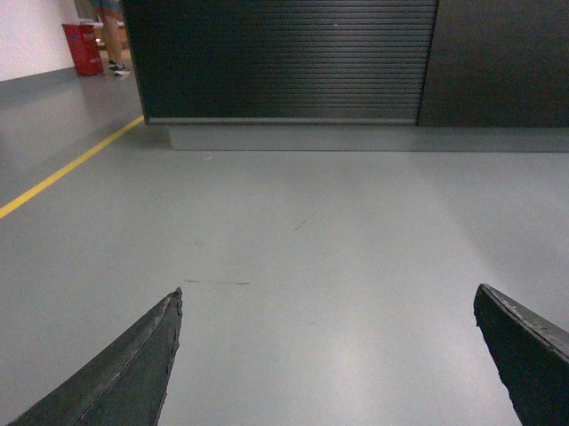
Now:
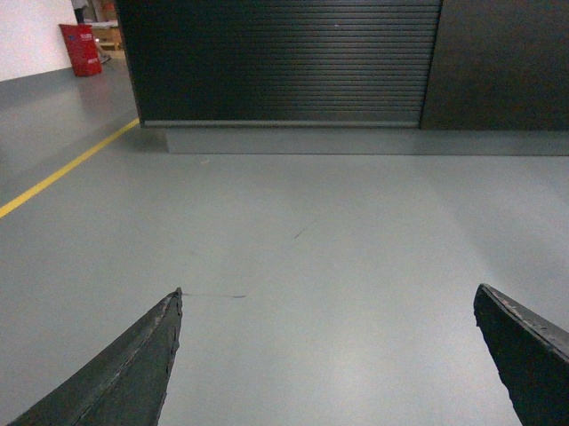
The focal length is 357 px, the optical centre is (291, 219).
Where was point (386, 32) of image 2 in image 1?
[385, 31]
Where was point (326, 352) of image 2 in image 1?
[326, 341]
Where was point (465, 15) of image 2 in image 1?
[462, 14]
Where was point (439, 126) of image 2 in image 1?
[438, 123]
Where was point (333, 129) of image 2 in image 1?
[333, 126]
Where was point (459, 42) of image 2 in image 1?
[456, 40]
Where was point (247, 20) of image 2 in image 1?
[248, 20]
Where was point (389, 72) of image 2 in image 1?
[388, 70]
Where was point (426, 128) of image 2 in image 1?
[423, 125]
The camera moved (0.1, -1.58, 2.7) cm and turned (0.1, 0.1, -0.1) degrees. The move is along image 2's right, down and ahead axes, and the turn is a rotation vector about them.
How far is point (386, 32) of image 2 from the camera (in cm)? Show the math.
In image 1: (385, 31)
Lens distortion: small
With the camera's turn undone = (385, 31) rotated by (-0.1, -0.1, 0.1) degrees = (385, 32)
Disparity in x = 385 − 386 = -1 px, too small to triangulate
Depth by eye ≈ 150.3 cm
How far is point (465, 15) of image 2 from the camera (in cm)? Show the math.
In image 1: (462, 14)
Lens distortion: small
With the camera's turn undone = (462, 14) rotated by (-0.1, -0.1, 0.1) degrees = (461, 15)
Disparity in x = 461 − 465 = -4 px, too small to triangulate
Depth by eye ≈ 144.6 cm
